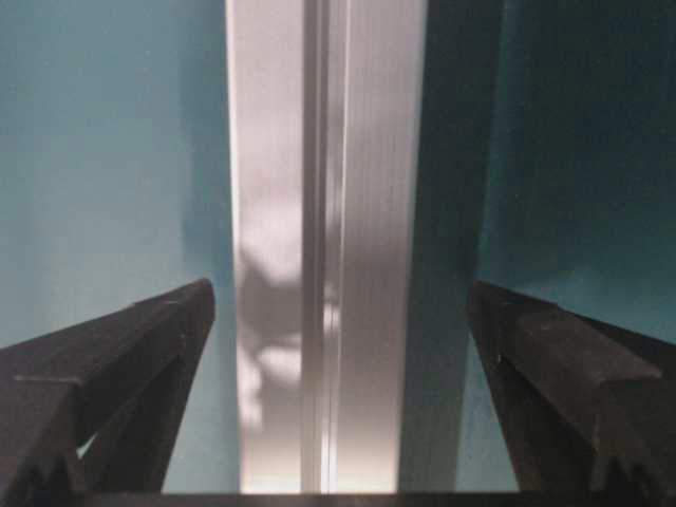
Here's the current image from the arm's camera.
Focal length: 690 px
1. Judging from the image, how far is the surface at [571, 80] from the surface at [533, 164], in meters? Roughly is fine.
0.02 meters
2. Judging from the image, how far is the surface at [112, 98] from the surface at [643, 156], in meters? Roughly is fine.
0.12 meters
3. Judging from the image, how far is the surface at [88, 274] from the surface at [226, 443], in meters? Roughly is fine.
0.06 meters
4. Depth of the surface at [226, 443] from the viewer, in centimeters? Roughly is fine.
19 centimeters
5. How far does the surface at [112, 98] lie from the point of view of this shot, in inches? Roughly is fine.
6 inches
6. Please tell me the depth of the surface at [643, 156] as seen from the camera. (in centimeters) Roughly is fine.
15 centimeters
